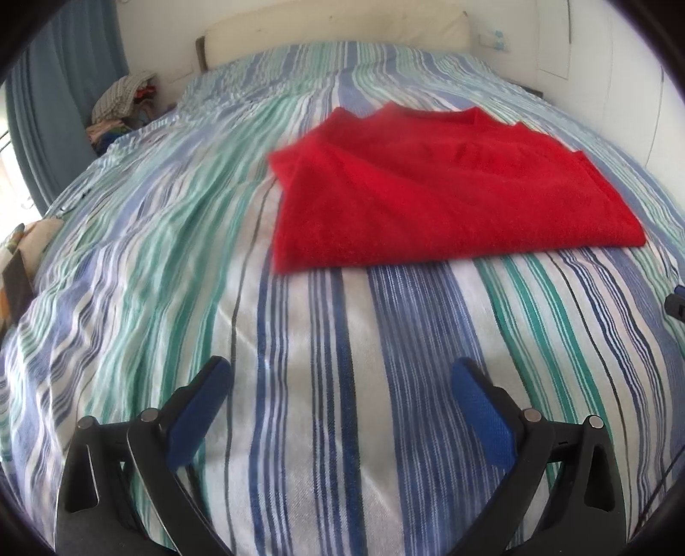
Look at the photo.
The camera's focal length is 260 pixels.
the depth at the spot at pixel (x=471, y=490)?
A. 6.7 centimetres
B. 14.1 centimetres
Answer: A
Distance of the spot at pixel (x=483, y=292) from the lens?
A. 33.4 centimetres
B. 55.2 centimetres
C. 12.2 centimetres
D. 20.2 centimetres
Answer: C
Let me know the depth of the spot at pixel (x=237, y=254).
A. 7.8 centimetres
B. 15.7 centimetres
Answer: B
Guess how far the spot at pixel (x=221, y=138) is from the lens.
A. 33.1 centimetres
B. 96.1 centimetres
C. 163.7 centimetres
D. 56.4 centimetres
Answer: A
